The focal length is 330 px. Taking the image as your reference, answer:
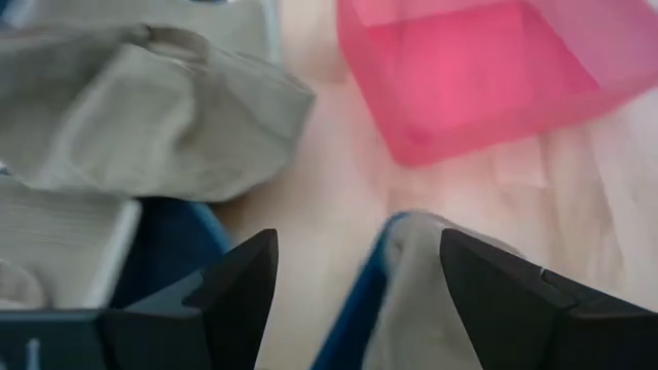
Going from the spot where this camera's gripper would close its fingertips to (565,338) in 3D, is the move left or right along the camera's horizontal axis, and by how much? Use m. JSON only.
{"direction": "right", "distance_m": 0.031}

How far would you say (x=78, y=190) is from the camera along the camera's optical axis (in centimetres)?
20.8

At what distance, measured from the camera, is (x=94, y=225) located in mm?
215

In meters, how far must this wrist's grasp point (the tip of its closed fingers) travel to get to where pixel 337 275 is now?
0.141

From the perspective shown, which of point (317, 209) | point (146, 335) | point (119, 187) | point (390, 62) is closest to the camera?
point (146, 335)

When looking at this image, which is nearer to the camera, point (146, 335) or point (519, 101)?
point (146, 335)

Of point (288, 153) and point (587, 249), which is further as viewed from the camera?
point (587, 249)

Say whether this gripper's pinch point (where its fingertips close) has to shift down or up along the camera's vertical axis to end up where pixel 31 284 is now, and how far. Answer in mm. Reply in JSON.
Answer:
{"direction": "down", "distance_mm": 35}

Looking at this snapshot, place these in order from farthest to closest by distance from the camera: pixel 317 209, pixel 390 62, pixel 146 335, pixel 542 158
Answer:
pixel 390 62 → pixel 542 158 → pixel 317 209 → pixel 146 335

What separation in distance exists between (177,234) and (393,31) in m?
0.290

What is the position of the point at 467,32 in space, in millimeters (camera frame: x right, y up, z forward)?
(147, 169, 358)

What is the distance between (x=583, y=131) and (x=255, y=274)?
354mm

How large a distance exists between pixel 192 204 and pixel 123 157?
50 millimetres

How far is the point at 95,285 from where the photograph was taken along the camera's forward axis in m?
0.164

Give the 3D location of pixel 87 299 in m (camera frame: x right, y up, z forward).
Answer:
(-0.120, -0.055, 0.162)

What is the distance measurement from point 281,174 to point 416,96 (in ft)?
0.496

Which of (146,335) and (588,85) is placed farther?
(588,85)

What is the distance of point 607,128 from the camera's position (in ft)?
1.038

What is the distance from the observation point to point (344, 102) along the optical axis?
0.308 metres

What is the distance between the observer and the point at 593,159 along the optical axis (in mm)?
300

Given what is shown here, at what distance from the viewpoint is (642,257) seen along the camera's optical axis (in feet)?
0.868

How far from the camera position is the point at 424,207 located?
0.270 m

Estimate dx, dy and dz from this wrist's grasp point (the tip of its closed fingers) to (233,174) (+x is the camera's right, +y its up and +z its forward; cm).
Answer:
(-7.4, 2.8, 10.6)

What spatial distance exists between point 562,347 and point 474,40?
366 mm

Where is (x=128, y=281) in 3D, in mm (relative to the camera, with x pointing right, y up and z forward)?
(-132, -60, 214)

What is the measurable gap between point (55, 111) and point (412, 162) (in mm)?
251

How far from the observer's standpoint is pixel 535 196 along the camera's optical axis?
28.1 cm
